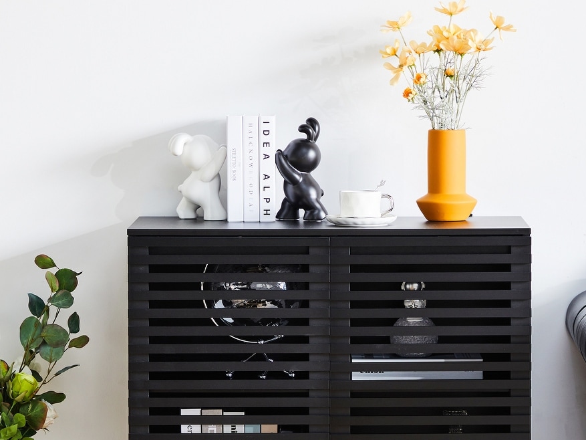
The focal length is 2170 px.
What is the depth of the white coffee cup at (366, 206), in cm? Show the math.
Opposite edges: (340, 204), (393, 204)
Actual span ~ 10.7 cm
Apparent span = 393 - 340 = 53 px
Distance from the camera = focal length * actual span / apparent span = 2170 * 10.7 / 53 = 438.1 cm
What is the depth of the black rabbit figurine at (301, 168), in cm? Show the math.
Opposite edges: (307, 118), (309, 221)
Actual span ~ 20.9 cm
Apparent span = sqrt((309 - 307)**2 + (221 - 118)**2) = 103 px
Distance from the camera = focal length * actual span / apparent span = 2170 * 20.9 / 103 = 440.3 cm
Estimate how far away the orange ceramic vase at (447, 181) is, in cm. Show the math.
Opposite edges: (447, 130), (446, 222)
Actual span ~ 18.6 cm
Apparent span = sqrt((447 - 446)**2 + (222 - 130)**2) = 92 px
Distance from the camera = focal length * actual span / apparent span = 2170 * 18.6 / 92 = 438.7 cm
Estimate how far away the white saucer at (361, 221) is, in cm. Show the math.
Opposite edges: (326, 220), (396, 219)
Actual span ~ 14.0 cm
Apparent span = sqrt((396 - 326)**2 + (220 - 219)**2) = 70 px
Distance from the camera = focal length * actual span / apparent span = 2170 * 14.0 / 70 = 434.0 cm
